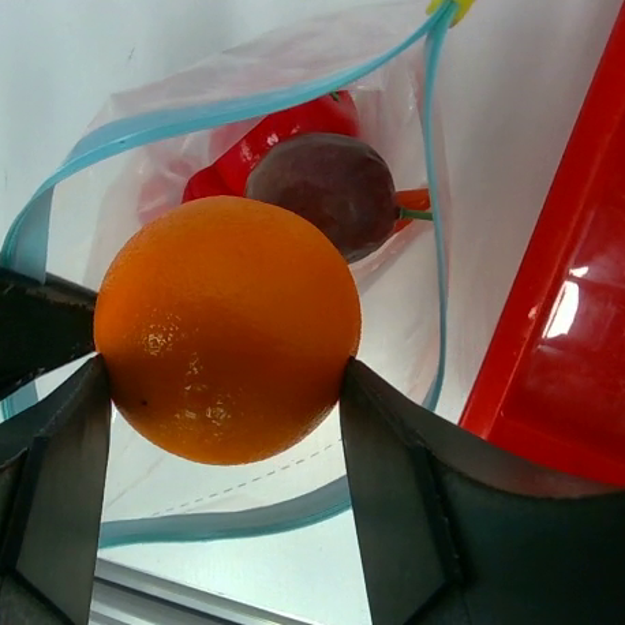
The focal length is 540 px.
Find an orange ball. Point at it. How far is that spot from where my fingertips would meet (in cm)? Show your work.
Where the fingertips would meet: pixel (228, 373), depth ≈ 14.9 cm
Orange ball: pixel (227, 325), depth ≈ 12.4 cm
Ahead = object depth − fingertip depth = 12.4 − 14.9 = -2.5 cm
Right of the fingertips ≈ 0.0 cm
Down from the fingertips ≈ -1.4 cm
Total distance = √(ahead² + right² + down²) = √((-2.5)² + 0.0² + (-1.4)²) = 2.9 cm
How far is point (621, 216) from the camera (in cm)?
25.3
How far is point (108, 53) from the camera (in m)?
0.38
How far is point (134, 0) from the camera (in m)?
0.36
